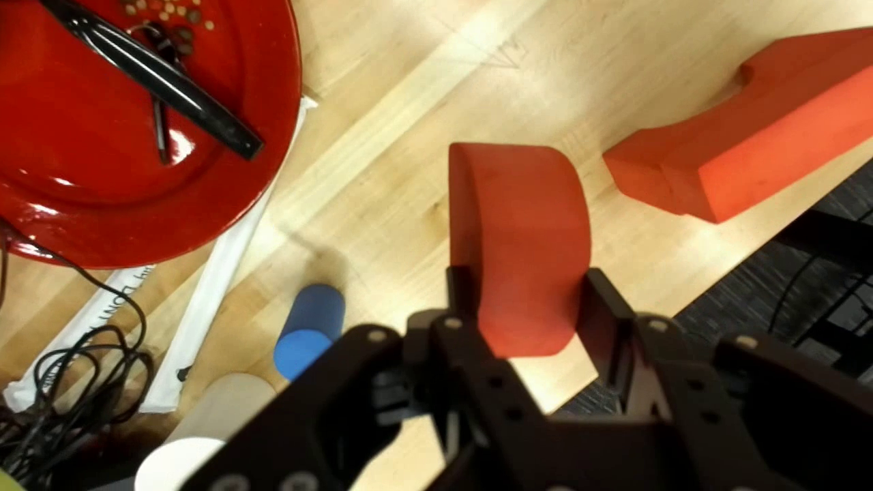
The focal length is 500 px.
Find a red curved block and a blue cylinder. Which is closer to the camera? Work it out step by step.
Red curved block: at (531, 219), depth ≈ 16.0 cm
Blue cylinder: at (309, 331), depth ≈ 30.9 cm
Comparison: 16.0 < 30.9
Closer: red curved block
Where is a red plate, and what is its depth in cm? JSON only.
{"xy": [69, 151], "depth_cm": 33.1}
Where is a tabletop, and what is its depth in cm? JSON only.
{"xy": [381, 170], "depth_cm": 36.3}
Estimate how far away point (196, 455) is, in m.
0.326
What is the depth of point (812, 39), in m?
0.334
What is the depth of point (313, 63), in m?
0.339
